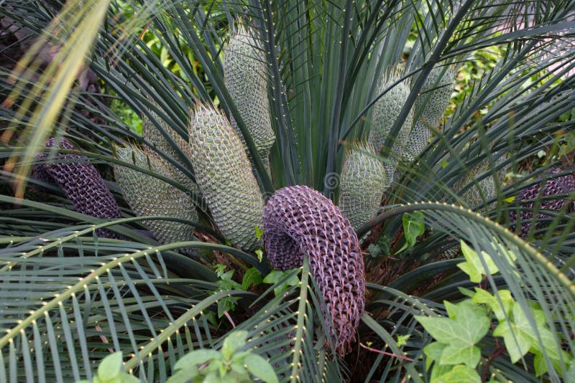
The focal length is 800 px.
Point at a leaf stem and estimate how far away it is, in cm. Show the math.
Position in the image: (386, 353)
Edge pixels: (359, 345), (412, 361)
Size in the image = √((412 − 359)² + (361 − 345)²) = 55 px
Actual size ≈ 8.2 cm
Depth = focal length × actual size / size in the image = 800 × 8.2 / 55 = 119.3 cm
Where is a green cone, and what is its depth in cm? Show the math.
Position in the image: (226, 177)
Edge pixels: (201, 105), (250, 249)
Size in the image = √((250 − 201)² + (249 − 105)²) = 152 px
Actual size ≈ 26.9 cm
Depth = focal length × actual size / size in the image = 800 × 26.9 / 152 = 141.6 cm
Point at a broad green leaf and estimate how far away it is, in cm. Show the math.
Position in the image: (458, 326)
Edge pixels: (425, 328), (490, 323)
Size in the image = √((490 − 425)² + (328 − 323)²) = 65 px
Actual size ≈ 9.1 cm
Depth = focal length × actual size / size in the image = 800 × 9.1 / 65 = 112.0 cm
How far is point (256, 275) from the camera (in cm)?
147.1
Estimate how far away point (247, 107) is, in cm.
155.9
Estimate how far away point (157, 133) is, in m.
1.71
